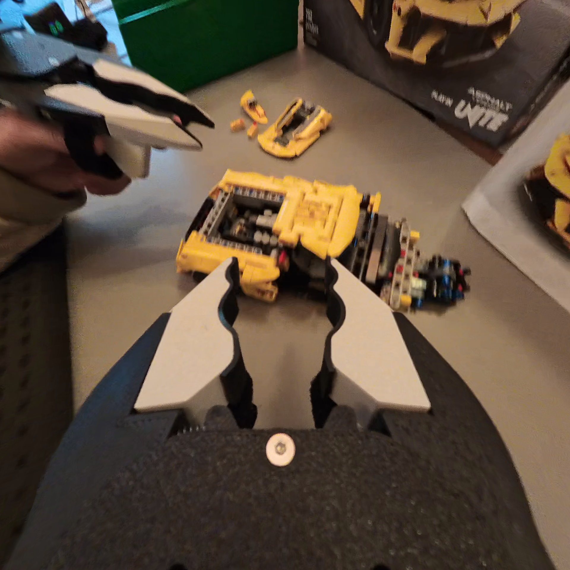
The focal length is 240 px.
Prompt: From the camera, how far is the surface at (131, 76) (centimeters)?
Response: 20.3 centimeters

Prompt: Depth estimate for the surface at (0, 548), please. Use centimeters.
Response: 16.6 centimeters

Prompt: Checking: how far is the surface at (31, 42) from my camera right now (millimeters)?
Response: 184 millimeters

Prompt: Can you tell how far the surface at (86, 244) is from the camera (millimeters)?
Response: 305 millimeters

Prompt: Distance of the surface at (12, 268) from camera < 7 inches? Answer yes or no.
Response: no

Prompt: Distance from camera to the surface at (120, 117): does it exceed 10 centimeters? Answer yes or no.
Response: yes

